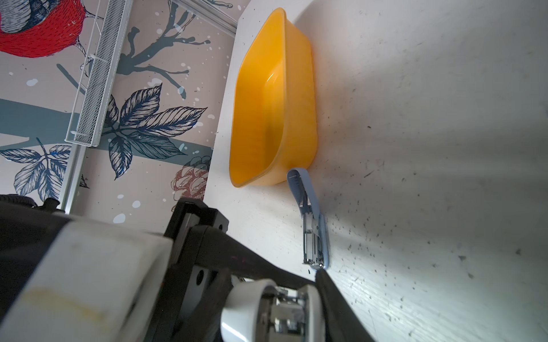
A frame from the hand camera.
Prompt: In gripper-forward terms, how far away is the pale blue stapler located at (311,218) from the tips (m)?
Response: The pale blue stapler located at (311,218) is 0.110m ahead.

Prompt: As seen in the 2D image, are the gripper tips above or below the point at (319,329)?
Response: In the 2D image, the gripper tips are above the point at (319,329).

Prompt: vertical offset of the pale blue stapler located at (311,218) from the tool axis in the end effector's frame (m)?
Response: The up/down move of the end effector in its own frame that lines it up with the pale blue stapler located at (311,218) is 0.060m down.

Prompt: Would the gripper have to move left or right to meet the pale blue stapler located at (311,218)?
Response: The answer is right.

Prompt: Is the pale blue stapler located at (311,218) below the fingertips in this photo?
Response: No.

